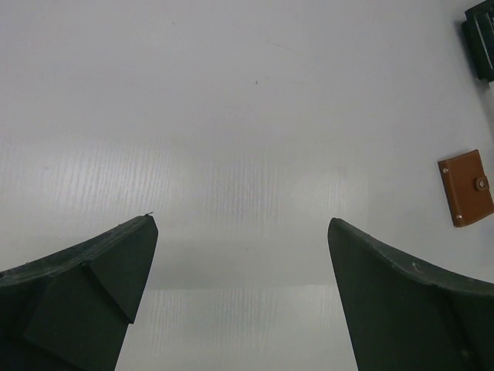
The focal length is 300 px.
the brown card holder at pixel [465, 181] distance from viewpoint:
445 mm
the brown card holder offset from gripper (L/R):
right by 323 mm
